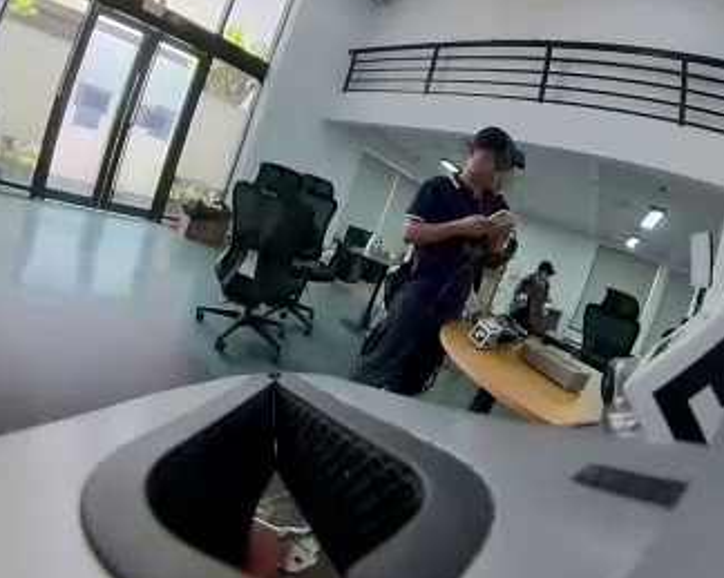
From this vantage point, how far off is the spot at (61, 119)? About 2.50 m from the camera.
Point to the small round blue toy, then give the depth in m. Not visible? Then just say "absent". absent
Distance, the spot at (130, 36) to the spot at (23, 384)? approx 4.05 m
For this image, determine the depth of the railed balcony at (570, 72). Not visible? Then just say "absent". 3.31 m or so.
